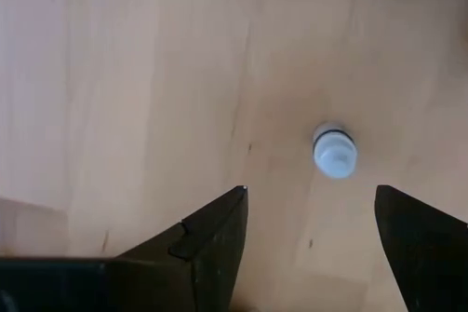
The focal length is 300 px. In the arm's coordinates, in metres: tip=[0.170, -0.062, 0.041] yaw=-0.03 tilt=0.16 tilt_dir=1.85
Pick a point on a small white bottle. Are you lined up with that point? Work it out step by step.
Small white bottle: at (334, 151)
Where the gripper would land: (299, 162)
Offset right in the picture ≈ 0.014 m
Offset up in the picture ≈ 0.014 m
Picture right, in the arm's axes = (cos(yaw), sin(yaw)) = (cos(-0.03), sin(-0.03)) = (1.000, -0.030)
Picture up, in the arm's axes = (-sin(yaw), cos(yaw)) = (0.030, 1.000)
Move = offset right × picture right + offset up × picture up = 0.014 × (1.000, -0.030) + 0.014 × (0.030, 1.000) = (0.014, 0.014) m
Goal = tip + move = (0.170, -0.062) + (0.014, 0.014) = (0.184, -0.048) m
Length of the move = √(0.014² + 0.014²) = 0.01980 m
Lined up (within 0.02 m)? 0.01980 < 0.02, so yes
